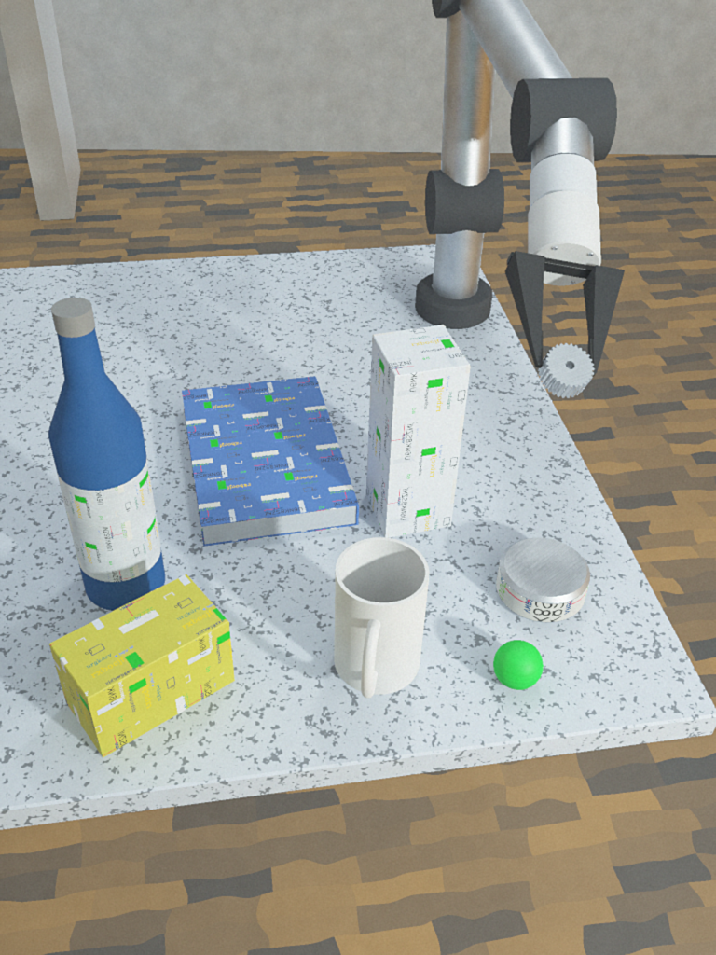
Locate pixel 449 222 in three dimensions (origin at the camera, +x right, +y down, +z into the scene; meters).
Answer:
(0.114, -0.316, 1.180)

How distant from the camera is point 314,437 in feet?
3.424

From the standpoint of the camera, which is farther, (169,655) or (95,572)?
(95,572)

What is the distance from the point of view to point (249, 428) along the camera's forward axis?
105.3cm

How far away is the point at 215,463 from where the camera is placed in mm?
1007

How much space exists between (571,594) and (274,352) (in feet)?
1.749

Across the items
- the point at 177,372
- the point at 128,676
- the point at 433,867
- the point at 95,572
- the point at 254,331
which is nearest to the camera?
the point at 128,676

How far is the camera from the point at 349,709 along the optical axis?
810mm

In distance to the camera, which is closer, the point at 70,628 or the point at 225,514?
the point at 70,628

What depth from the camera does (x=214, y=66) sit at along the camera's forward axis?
11.332ft

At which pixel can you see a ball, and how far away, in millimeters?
(517,664), 802 millimeters

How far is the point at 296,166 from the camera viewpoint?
3.559m

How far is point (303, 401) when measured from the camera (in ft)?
3.589

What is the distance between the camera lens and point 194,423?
1057 millimetres

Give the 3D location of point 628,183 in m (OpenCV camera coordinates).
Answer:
(1.001, -1.087, 3.518)

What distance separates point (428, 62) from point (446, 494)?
9.699 feet

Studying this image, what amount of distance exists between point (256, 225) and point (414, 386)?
248.9cm

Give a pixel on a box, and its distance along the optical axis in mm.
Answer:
[415, 428], 882 mm

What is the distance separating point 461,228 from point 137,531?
23.67 inches
